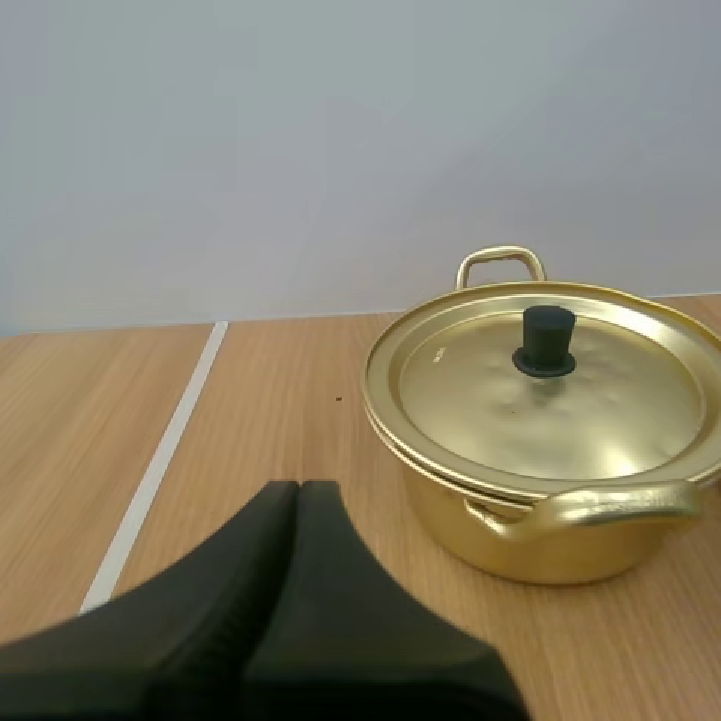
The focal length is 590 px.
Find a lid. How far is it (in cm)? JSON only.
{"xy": [609, 407], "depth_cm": 23.8}
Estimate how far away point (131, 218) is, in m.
0.44
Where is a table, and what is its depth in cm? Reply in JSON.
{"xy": [23, 437], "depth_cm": 37.5}
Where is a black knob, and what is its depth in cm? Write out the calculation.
Pixel: (546, 340)
Edge pixels: (543, 376), (545, 306)
Size in the image = sqrt((545 - 543)^2 + (376 - 306)^2) = 70 px
True size: about 3.2 cm
Distance from the camera = focal length * true size / size in the image = 590 * 3.2 / 70 = 27.0 cm
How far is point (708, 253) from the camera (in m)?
0.45
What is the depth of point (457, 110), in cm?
39.1
